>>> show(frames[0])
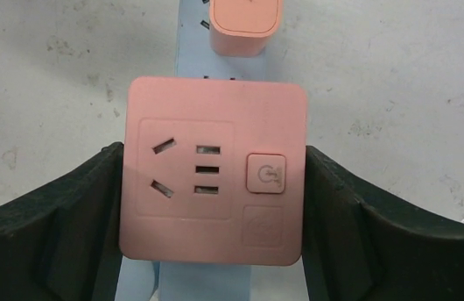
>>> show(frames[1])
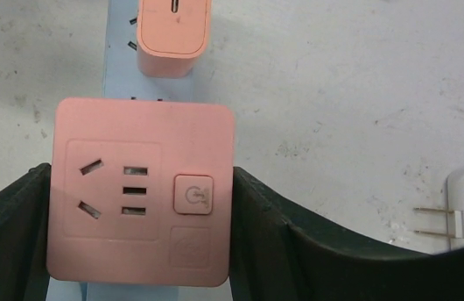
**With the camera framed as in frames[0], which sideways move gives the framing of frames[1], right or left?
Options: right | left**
right

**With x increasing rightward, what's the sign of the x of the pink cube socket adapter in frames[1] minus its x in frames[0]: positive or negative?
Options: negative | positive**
negative

